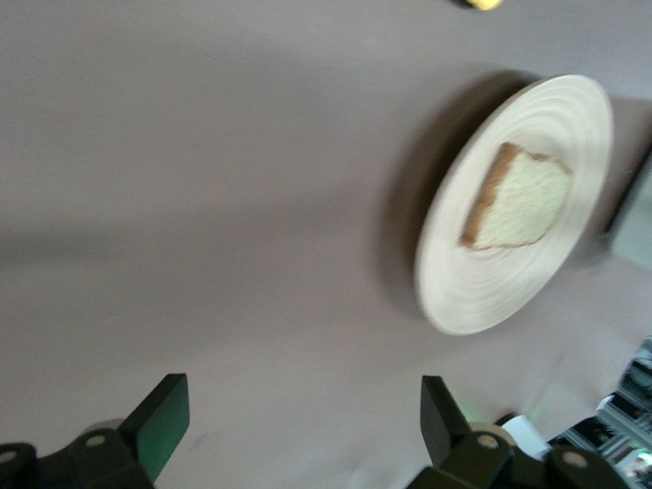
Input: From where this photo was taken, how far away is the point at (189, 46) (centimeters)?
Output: 23.1 centimeters.
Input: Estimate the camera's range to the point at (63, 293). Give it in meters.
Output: 0.255 meters.
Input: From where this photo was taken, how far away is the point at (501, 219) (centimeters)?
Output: 42.6 centimeters.
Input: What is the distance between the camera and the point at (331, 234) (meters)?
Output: 0.354 meters.
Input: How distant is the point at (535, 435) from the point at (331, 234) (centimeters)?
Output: 76.0 centimeters.
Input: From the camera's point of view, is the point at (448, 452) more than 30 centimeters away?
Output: No.
